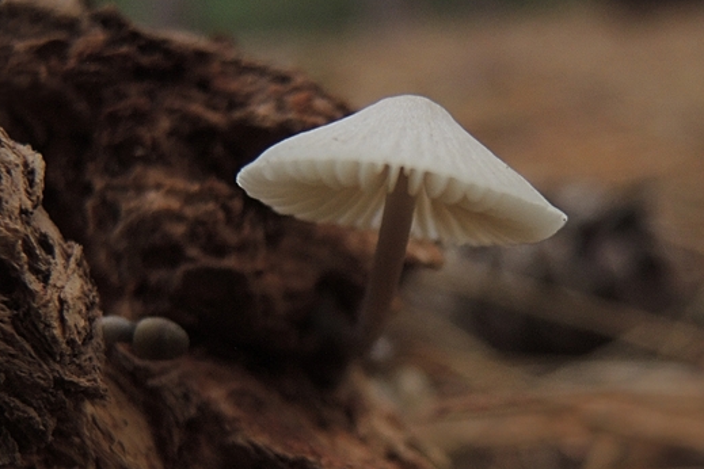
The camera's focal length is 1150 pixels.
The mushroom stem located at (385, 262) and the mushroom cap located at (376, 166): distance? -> My estimate is 0.9 centimetres.
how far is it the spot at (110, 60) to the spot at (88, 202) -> They're about 1.0 centimetres apart.
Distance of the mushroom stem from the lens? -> I'd say 8.2 centimetres.
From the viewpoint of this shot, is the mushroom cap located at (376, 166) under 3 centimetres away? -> No
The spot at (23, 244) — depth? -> Its depth is about 6.8 centimetres.
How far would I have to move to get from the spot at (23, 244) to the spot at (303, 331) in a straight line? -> Looks like 2.5 centimetres.
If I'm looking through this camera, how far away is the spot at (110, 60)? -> About 8.3 centimetres.
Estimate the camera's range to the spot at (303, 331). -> Around 8.8 centimetres.
